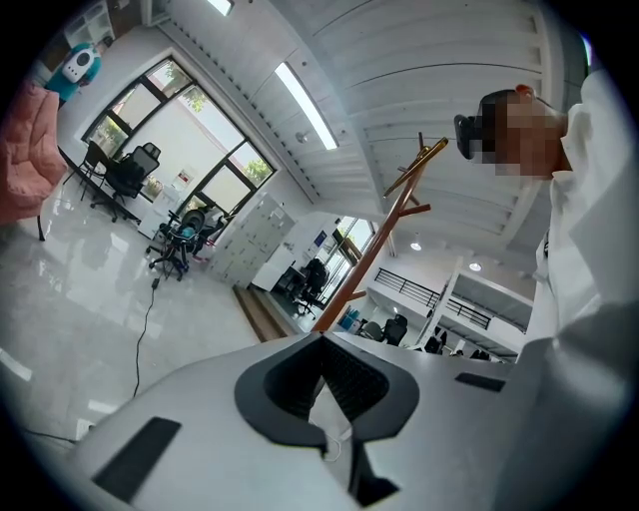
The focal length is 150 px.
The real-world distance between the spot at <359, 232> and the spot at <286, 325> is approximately 5.06 m.
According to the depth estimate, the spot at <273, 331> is 2.06 m from the camera.
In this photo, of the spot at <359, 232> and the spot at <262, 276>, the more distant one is the spot at <359, 232>.
